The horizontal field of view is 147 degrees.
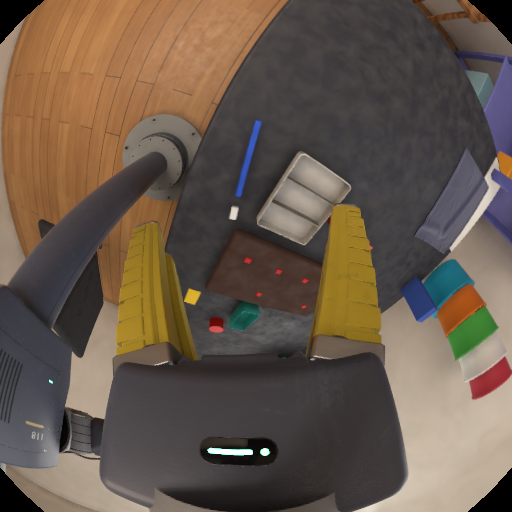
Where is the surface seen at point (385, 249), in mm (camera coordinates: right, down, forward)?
(440, -22, 582)

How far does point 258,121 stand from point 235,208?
0.21 m

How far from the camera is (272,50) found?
234 millimetres

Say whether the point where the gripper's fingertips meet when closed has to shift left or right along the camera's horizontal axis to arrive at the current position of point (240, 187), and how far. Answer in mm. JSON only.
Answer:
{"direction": "left", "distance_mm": 27}

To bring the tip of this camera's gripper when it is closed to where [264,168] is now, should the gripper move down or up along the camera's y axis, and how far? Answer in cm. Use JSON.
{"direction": "up", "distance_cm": 17.5}

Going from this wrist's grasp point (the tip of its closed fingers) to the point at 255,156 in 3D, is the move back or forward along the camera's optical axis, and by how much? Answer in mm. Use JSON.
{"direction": "forward", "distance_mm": 244}

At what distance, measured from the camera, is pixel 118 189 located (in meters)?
0.53

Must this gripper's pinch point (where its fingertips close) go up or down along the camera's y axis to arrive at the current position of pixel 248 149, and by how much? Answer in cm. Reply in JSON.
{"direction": "up", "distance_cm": 20.3}

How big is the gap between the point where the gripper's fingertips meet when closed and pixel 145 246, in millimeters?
71

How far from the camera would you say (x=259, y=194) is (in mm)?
451

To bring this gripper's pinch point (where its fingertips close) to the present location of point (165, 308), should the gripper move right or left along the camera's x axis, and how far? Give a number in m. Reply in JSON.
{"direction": "left", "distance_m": 0.030}

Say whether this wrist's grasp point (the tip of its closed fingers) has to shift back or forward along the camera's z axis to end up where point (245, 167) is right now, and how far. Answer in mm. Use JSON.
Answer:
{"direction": "forward", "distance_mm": 252}

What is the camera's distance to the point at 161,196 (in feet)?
3.67

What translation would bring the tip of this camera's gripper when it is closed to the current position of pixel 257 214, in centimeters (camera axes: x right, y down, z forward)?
(1.1, -8.6, 34.2)

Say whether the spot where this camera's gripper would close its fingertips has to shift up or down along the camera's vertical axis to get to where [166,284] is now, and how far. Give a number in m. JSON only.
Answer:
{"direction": "down", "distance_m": 0.031}

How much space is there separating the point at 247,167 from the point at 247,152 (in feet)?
0.11

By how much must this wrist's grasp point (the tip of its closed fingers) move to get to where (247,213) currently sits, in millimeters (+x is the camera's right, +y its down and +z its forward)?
(-13, -88, 339)

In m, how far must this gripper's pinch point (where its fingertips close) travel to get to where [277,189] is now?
0.30

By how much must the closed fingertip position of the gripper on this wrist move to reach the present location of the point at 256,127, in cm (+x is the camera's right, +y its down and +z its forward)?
(0.8, -23.8, 19.4)
